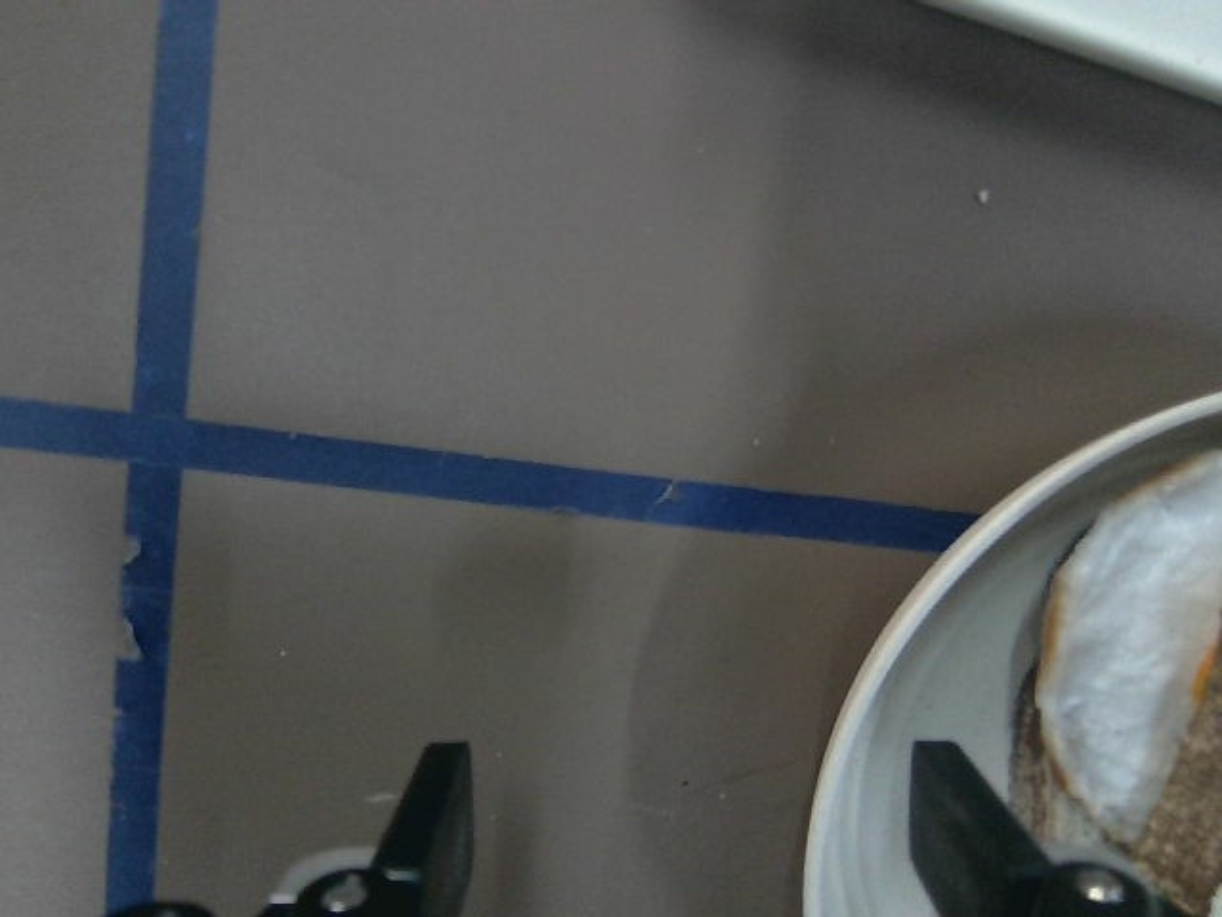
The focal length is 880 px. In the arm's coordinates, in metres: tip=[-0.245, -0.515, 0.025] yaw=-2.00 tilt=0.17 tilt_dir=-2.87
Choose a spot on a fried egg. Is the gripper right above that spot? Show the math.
Fried egg: at (1135, 597)
Spot straight below the gripper: (656, 694)
Error right in the picture ≈ 0.089 m
Error up in the picture ≈ 0.027 m
Picture right, in the arm's axes = (cos(yaw), sin(yaw)) = (cos(-2.00), sin(-2.00)) = (-0.416, -0.909)
Picture up, in the arm's axes = (-sin(yaw), cos(yaw)) = (0.909, -0.416)
Move = error right × picture right + error up × picture up = 0.089 × (-0.416, -0.909) + 0.027 × (0.909, -0.416) = (-0.012, -0.092) m
Goal = tip + move = (-0.245, -0.515) + (-0.012, -0.092) = (-0.257, -0.607) m
Distance to move = √((-0.012)² + (-0.092)²) = 0.093 m
Lined up (within 0.02 m)? 0.093 ≥ 0.02, so no
